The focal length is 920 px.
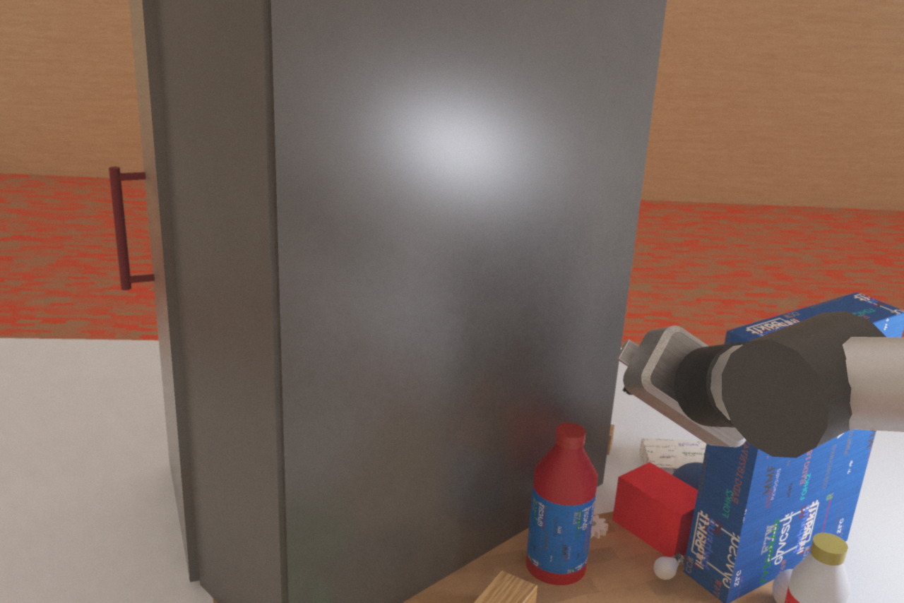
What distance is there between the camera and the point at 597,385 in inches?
41.89

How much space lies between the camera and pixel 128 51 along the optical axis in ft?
13.84

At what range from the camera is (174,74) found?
2.382 ft

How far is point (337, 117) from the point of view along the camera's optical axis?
685 millimetres

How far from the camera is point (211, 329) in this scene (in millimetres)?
786

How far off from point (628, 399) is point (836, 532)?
37.6cm

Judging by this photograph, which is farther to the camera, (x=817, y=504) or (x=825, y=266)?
(x=825, y=266)

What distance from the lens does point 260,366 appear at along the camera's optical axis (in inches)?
29.09

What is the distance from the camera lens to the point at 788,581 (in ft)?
3.06

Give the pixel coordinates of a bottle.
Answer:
(562, 510)

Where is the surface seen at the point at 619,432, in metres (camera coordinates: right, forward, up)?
(0.229, 1.262, -0.179)

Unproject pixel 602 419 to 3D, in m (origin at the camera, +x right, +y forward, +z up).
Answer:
(0.178, 1.095, -0.140)

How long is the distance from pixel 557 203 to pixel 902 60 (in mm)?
4043

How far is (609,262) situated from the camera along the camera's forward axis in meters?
1.00

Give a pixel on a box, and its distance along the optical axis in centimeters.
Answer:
(655, 508), 101.8 centimeters

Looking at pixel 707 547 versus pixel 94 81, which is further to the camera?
pixel 94 81

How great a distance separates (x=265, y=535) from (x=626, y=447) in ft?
1.90

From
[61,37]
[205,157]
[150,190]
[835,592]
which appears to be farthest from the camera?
[61,37]

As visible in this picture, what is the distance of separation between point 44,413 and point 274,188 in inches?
29.27
